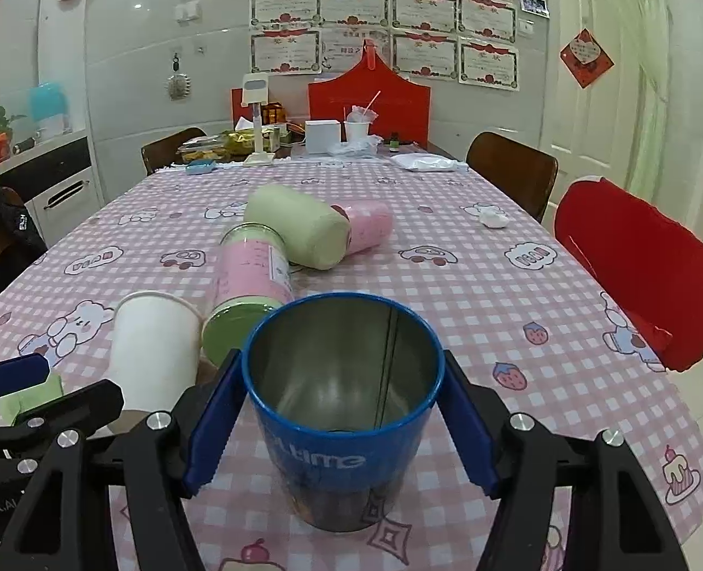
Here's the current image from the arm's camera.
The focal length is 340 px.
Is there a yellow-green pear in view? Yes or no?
no

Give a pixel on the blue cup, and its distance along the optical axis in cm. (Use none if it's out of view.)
(340, 405), 14.7 centimetres

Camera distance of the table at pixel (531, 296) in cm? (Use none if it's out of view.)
32.9 centimetres

